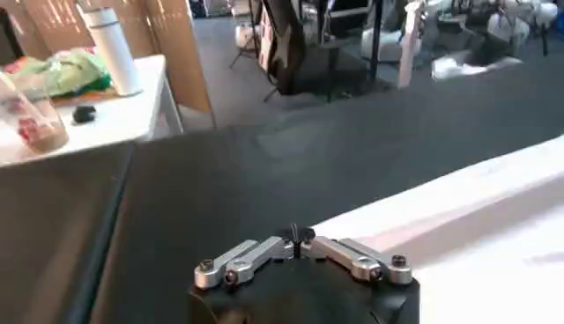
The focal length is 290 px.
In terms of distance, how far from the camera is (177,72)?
7.249 feet

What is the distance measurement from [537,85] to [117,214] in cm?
75.4

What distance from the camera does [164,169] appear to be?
0.469 meters

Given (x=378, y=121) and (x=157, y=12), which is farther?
(x=157, y=12)

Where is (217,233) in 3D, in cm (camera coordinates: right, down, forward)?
(-7.6, 8.7, 35.3)

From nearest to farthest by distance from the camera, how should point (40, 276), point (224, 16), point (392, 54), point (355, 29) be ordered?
point (40, 276) < point (392, 54) < point (355, 29) < point (224, 16)

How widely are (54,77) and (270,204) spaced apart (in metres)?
0.679

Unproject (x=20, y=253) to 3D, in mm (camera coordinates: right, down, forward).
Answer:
(-321, 112, 359)

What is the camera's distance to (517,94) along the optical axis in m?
0.528

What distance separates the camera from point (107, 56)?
67.5 cm

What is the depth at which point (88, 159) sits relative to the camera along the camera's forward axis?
0.512 m

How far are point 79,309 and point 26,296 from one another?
71 millimetres

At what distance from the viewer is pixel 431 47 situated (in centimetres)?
291.9

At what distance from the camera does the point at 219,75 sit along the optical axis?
3.131 metres

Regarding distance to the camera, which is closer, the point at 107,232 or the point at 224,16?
the point at 107,232

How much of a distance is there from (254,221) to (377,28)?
2436mm

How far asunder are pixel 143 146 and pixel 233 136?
16.6 centimetres

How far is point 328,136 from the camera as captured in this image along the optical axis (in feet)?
1.622

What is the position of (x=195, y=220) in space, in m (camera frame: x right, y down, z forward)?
(-0.109, 0.075, 0.373)

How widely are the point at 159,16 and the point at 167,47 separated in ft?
0.682

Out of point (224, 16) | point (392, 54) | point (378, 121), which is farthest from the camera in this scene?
point (224, 16)

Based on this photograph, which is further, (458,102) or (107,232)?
(458,102)

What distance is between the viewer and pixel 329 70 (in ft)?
5.058
